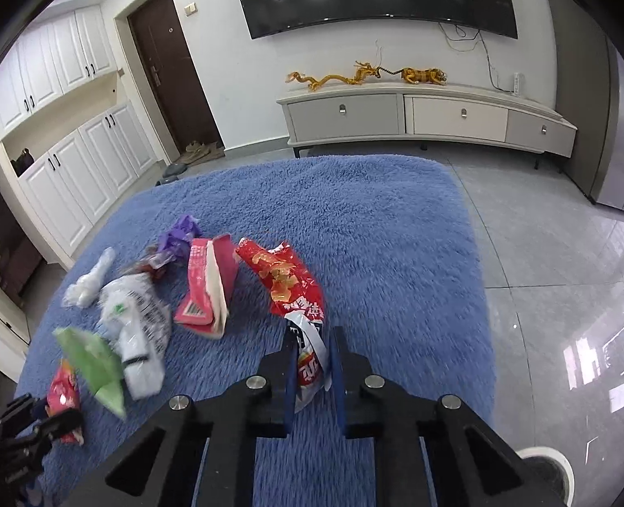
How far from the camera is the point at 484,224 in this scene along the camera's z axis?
80.9cm

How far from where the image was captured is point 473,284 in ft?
0.459

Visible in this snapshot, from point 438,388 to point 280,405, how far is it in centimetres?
8.5

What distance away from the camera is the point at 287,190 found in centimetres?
25.6

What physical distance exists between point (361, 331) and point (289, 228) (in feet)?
0.365

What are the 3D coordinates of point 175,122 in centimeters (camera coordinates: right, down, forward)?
(-147.0, -144.8, 216.1)

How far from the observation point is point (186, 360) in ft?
0.471

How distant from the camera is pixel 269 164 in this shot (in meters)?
0.312

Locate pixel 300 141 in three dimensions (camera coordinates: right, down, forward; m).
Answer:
(-0.065, -0.623, 1.295)

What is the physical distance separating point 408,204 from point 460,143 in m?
1.564

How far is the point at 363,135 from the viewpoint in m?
1.220

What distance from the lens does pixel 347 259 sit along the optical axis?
175 millimetres

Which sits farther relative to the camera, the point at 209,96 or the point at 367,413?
the point at 209,96

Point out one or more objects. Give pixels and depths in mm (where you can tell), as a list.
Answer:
- pink carton (207,284): 151 mm
- white printed bag (134,321): 133 mm
- red chip bag (286,282): 133 mm
- grey TV cabinet (423,112): 1054 mm
- purple wrapper (177,235): 199 mm
- white bin (549,467)

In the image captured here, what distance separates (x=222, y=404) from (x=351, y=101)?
1.328 m

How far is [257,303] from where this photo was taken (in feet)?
0.542

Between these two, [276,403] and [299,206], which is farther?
[299,206]
